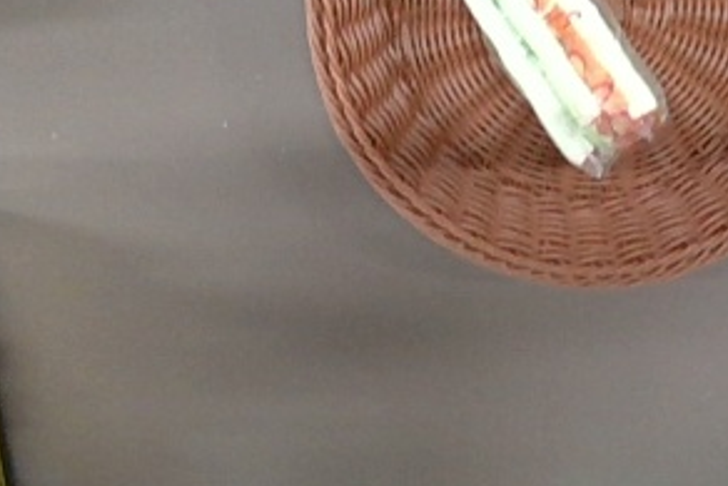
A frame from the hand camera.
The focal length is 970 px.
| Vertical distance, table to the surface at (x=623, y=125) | 0.13 meters |
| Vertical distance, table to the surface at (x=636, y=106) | 0.12 meters |
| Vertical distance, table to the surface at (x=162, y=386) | 0.00 meters |
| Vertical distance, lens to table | 0.55 meters |
